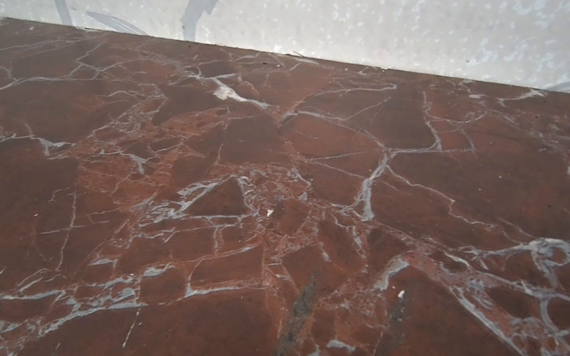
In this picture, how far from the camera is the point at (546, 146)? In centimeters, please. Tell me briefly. The point at (546, 146) sits 28.5cm from the camera.
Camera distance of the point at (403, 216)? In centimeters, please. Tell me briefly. The range from the camera to the point at (403, 216) is 23.1cm.
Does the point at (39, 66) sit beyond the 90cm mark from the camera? no
